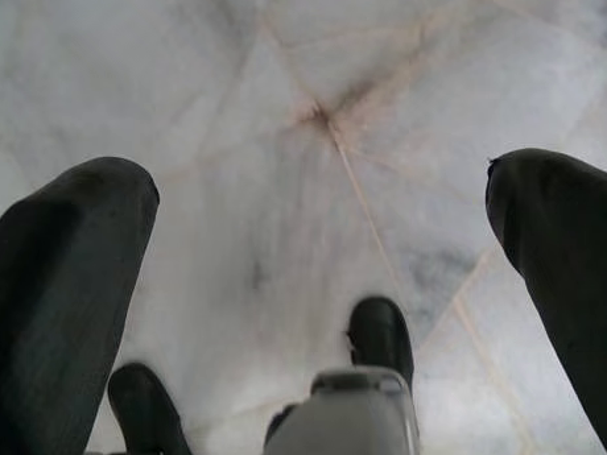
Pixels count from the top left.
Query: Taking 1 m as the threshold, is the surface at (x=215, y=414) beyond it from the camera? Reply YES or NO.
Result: NO
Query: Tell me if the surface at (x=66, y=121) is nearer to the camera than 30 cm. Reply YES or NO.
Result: NO
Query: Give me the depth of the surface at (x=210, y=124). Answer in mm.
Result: About 654 mm
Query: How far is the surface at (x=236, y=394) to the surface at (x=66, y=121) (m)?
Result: About 0.402 m
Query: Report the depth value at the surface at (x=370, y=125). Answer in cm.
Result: About 62.4 cm
